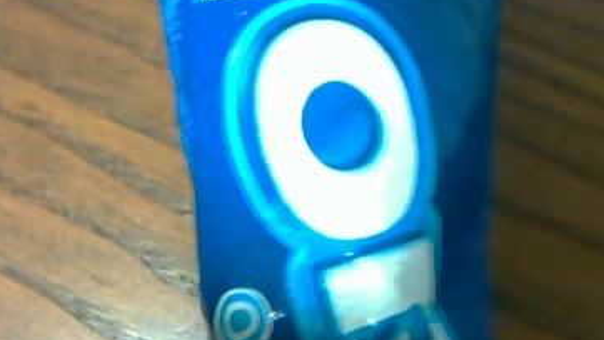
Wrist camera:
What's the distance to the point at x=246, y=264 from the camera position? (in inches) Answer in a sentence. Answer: The camera's distance to the point at x=246, y=264 comes out to 2.8 inches.
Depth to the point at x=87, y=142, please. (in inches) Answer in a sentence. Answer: In camera coordinates, the point at x=87, y=142 has a depth of 4.2 inches.
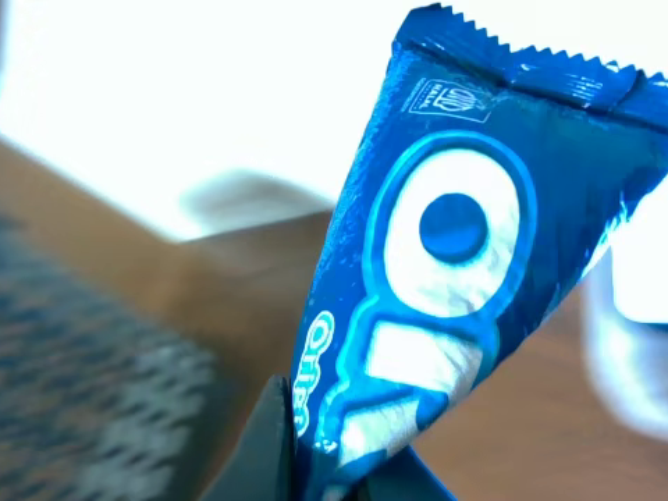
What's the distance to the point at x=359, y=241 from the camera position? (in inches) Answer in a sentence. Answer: The camera's distance to the point at x=359, y=241 comes out to 2.8 inches.
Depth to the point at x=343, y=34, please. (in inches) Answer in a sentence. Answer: In camera coordinates, the point at x=343, y=34 has a depth of 10.6 inches.
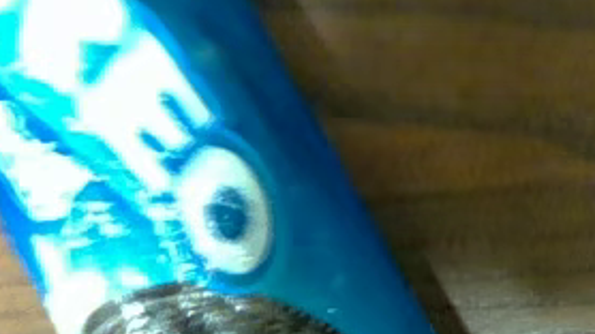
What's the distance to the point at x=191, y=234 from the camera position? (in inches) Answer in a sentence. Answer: The camera's distance to the point at x=191, y=234 comes out to 3.9 inches.
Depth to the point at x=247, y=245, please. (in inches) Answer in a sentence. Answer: In camera coordinates, the point at x=247, y=245 has a depth of 3.8 inches.
